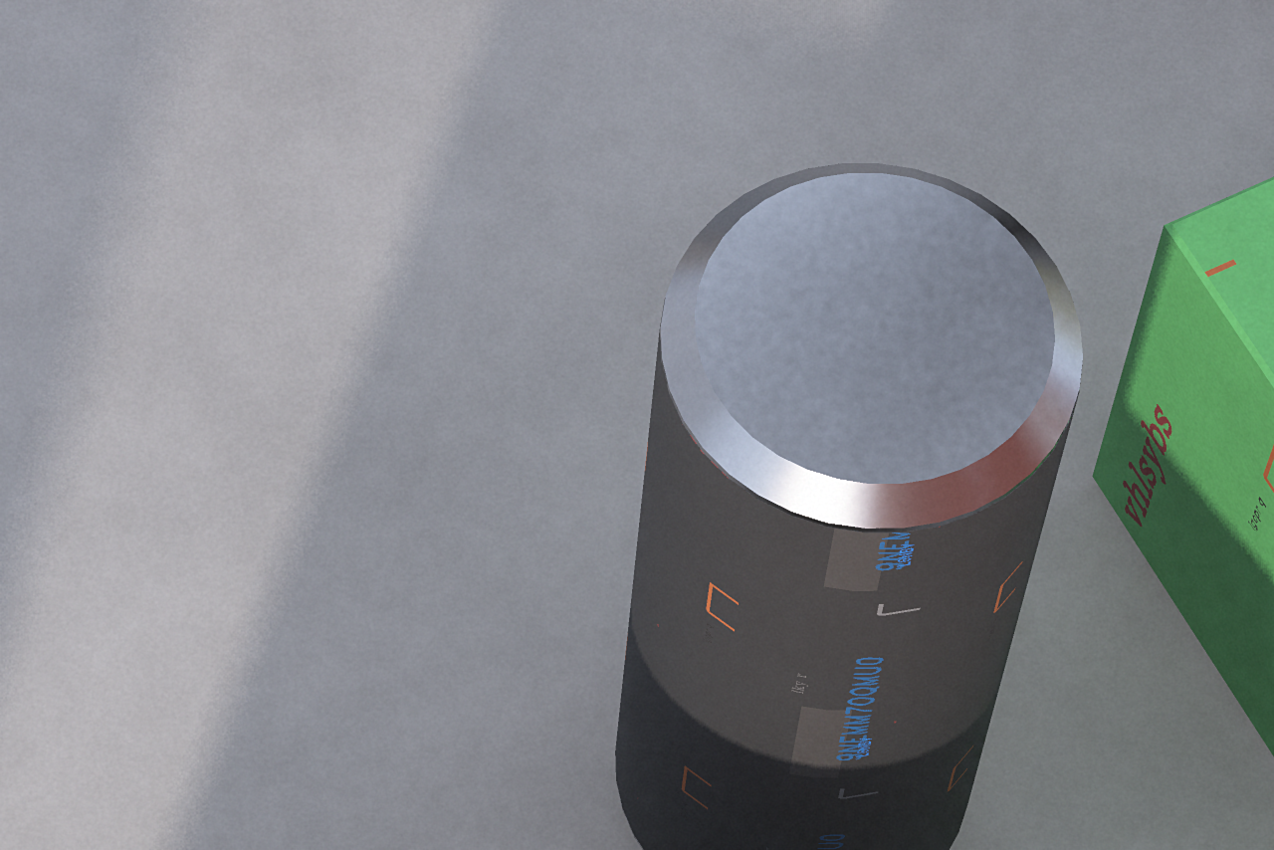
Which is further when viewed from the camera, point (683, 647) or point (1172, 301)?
point (1172, 301)

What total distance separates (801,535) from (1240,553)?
0.414 ft

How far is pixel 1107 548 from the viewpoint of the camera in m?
0.703

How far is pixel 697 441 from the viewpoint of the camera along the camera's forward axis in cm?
56.0

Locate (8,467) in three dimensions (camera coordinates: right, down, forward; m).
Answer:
(-0.097, 0.007, 0.700)

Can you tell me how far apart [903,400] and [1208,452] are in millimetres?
114

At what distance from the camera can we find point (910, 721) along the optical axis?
1.990 feet

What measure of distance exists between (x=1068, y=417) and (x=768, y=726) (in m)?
0.070

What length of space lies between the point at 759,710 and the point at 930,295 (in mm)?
69

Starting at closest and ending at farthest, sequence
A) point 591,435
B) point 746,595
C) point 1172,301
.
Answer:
point 746,595, point 1172,301, point 591,435

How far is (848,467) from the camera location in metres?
0.554

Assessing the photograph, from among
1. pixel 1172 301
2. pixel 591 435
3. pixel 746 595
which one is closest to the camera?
pixel 746 595

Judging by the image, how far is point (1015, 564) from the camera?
585 mm

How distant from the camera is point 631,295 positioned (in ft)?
2.365

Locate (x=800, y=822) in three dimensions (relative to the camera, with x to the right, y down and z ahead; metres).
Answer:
(0.023, 0.055, 0.631)

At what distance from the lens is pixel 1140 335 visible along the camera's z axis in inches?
26.27

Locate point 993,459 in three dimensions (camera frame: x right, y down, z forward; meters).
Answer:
(0.044, 0.004, 0.556)

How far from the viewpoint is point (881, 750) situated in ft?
2.008

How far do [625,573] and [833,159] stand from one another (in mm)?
83

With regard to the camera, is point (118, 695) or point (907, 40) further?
point (907, 40)

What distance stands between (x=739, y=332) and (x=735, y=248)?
1.2 cm

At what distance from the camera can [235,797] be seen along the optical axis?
67.5cm

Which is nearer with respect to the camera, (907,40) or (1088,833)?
(1088,833)
